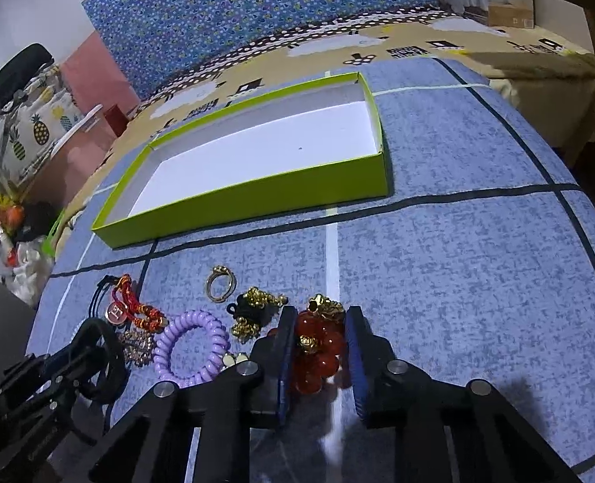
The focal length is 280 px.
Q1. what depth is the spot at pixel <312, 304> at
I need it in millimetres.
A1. Estimated at 119 millimetres.

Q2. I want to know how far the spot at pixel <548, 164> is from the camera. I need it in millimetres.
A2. Maybe 131 millimetres.

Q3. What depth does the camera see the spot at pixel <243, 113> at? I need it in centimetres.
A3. 27.9 centimetres from the camera.

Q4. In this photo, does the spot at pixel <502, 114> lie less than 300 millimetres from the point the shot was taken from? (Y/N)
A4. Y

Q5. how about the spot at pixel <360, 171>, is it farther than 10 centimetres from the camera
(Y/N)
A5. Y

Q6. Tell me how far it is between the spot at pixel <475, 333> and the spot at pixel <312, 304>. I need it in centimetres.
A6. ~7.6 centimetres

